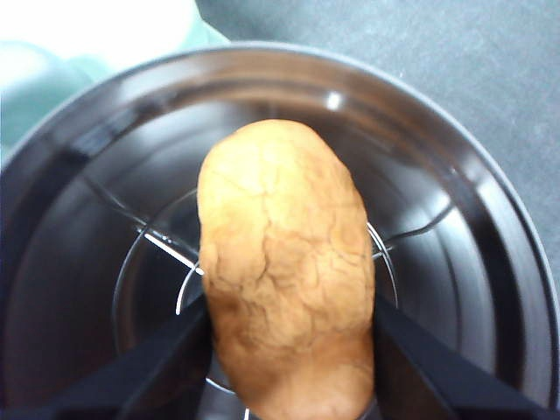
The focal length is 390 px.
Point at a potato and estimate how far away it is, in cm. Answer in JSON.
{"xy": [285, 262], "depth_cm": 9.7}
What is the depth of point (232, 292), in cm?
9.9
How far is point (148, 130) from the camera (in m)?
0.150
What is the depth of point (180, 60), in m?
0.131
